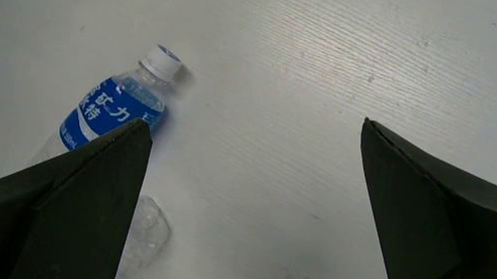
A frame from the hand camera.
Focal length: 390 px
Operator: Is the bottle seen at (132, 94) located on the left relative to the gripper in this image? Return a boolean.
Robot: True
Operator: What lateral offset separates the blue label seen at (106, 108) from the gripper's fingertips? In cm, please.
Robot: Left by 13.0 cm.
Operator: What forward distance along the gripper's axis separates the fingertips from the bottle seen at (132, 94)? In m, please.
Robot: 0.120 m.
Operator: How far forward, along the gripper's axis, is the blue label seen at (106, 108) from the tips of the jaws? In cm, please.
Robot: 10.7 cm.
